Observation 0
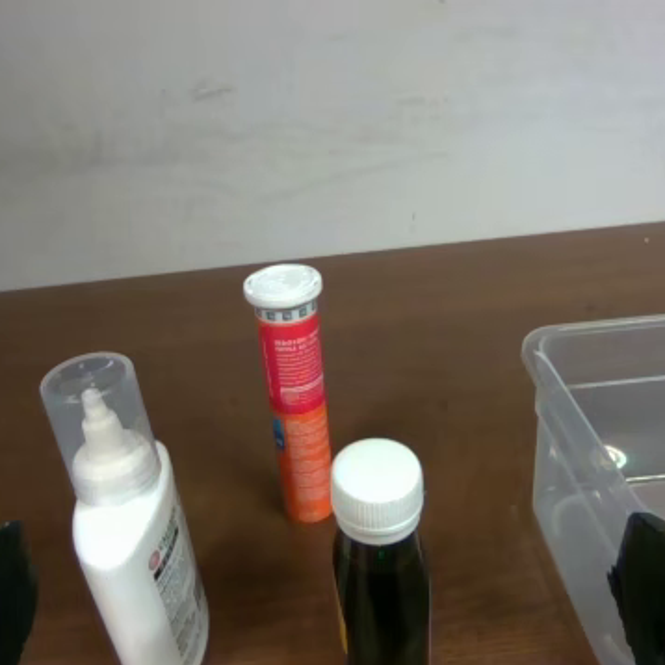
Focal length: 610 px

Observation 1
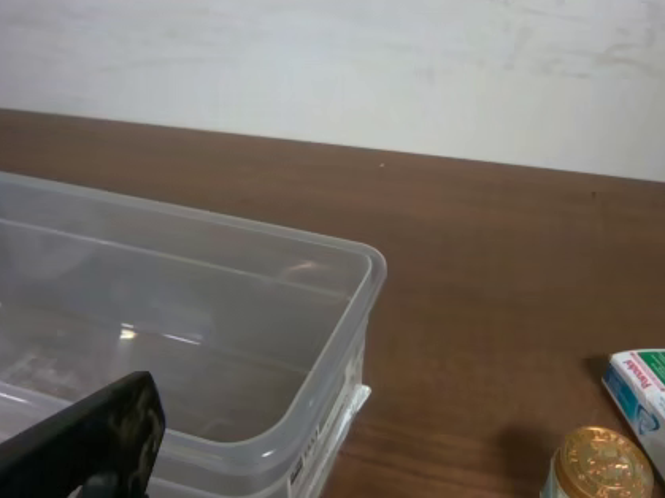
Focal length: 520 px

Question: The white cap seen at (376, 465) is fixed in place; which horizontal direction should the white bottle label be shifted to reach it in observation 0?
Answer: right

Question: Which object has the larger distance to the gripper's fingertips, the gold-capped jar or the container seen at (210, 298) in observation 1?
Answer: container

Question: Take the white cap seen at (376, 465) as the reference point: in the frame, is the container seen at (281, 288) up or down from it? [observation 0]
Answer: up

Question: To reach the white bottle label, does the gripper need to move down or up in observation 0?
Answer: down

